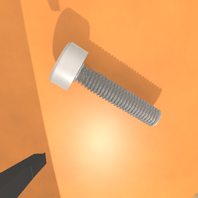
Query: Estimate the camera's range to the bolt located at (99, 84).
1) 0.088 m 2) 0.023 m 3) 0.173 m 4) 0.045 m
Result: 3
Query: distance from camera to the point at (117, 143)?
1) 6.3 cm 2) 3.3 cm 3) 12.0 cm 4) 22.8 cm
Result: 4
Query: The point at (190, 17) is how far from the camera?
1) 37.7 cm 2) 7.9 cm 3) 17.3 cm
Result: 3
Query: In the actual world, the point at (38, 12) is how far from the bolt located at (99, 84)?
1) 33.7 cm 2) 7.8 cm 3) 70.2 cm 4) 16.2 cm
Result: 2
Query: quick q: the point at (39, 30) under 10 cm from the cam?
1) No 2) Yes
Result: 1
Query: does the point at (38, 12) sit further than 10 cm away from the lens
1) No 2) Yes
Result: 2
